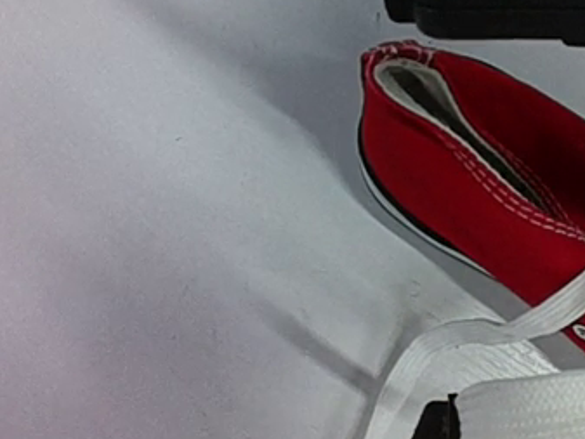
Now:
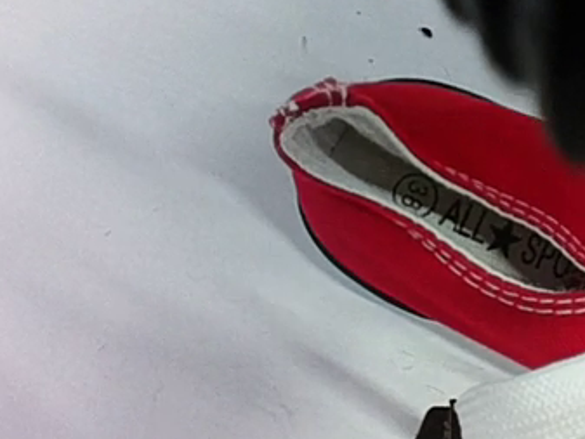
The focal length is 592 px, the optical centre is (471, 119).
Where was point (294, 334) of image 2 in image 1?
[324, 250]
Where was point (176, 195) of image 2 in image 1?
[246, 119]
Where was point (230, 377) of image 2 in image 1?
[259, 278]
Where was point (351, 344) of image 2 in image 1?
[371, 268]
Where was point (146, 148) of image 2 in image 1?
[227, 77]
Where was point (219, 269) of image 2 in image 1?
[271, 187]
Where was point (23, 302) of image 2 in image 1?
[83, 186]
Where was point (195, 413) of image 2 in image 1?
[221, 305]
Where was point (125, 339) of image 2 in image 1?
[173, 231]
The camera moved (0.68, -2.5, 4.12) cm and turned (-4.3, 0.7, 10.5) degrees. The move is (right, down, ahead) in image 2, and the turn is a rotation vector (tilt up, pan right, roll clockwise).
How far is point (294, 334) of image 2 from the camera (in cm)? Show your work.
Same point in image 1: (324, 250)
Lens distortion: too large to triangulate
Estimated depth ≈ 17.1 cm
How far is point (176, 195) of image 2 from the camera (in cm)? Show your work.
Same point in image 1: (246, 119)
Lens distortion: too large to triangulate
Estimated depth ≈ 17.9 cm
